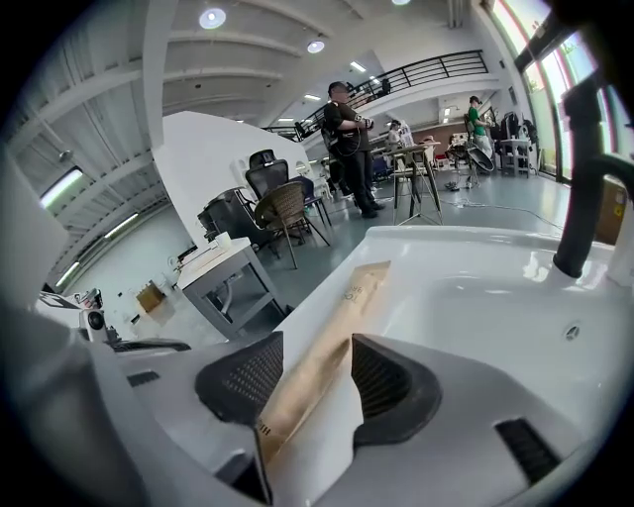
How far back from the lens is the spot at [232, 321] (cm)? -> 74 centimetres
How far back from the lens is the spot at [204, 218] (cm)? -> 210 centimetres
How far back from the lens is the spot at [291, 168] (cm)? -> 400 centimetres
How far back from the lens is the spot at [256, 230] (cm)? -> 228 centimetres
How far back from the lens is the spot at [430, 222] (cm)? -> 113 centimetres
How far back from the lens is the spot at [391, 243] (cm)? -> 22 centimetres
